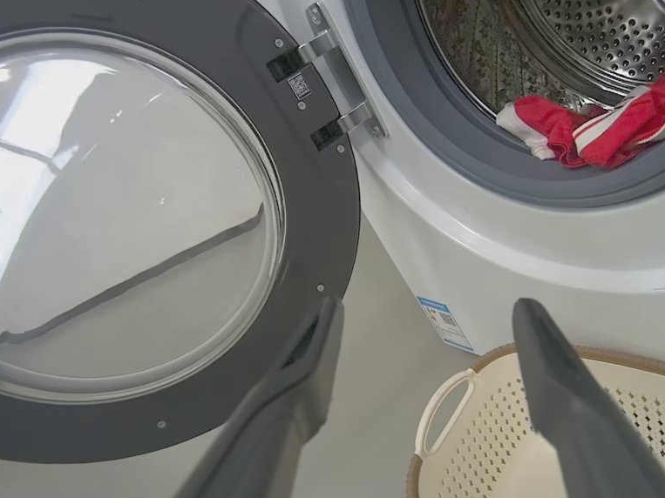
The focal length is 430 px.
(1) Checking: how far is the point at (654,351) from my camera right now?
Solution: 31.8 cm
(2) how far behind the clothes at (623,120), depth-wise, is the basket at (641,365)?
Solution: 4.6 cm
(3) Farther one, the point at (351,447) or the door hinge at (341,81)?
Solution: the point at (351,447)
